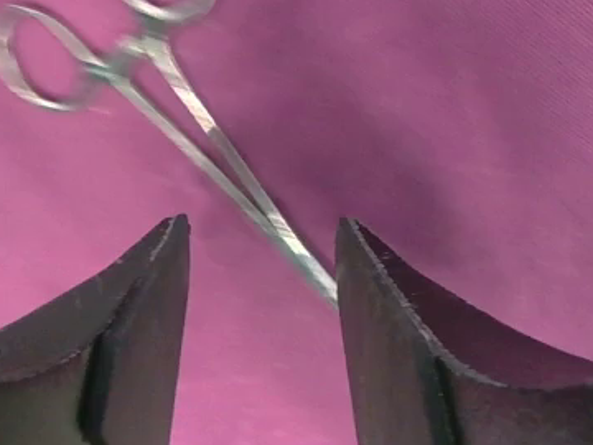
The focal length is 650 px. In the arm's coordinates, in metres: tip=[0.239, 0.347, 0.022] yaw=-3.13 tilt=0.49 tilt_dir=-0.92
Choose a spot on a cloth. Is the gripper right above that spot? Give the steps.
Cloth: pixel (490, 38)
Going straight down, the gripper lands at: (275, 207)
Offset right in the picture ≈ 0.043 m
Offset up in the picture ≈ 0.049 m
Picture right, in the arm's axes = (cos(yaw), sin(yaw)) = (cos(-3.13), sin(-3.13)) = (-1.000, -0.012)
Picture up, in the arm's axes = (-sin(yaw), cos(yaw)) = (0.012, -1.000)
Move = offset right × picture right + offset up × picture up = 0.043 × (-1.000, -0.012) + 0.049 × (0.012, -1.000) = (-0.042, -0.050) m
Goal = tip + move = (0.239, 0.347) + (-0.042, -0.050) = (0.197, 0.297) m
Distance to move = √((-0.042)² + (-0.050)²) = 0.065 m
Lined up (within 0.02 m)? 0.065 ≥ 0.02, so no
